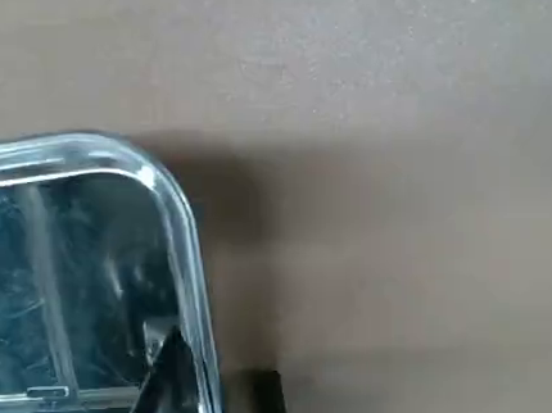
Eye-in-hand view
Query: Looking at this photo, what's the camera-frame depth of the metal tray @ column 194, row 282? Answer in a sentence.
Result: From the viewpoint of this photo, the metal tray @ column 194, row 282 is 5.4 inches away.
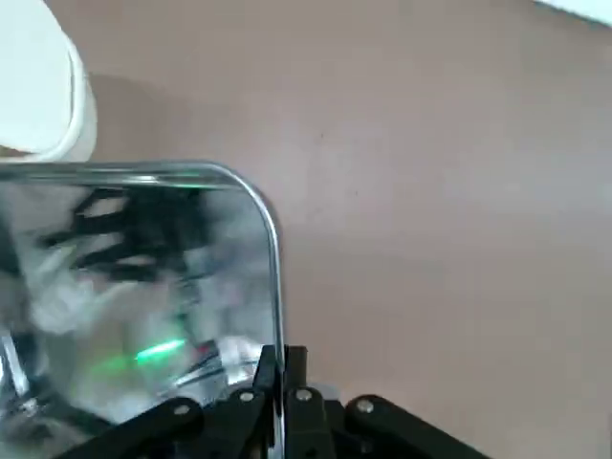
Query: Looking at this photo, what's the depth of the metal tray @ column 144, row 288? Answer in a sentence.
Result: From the viewpoint of this photo, the metal tray @ column 144, row 288 is 6.4 inches away.
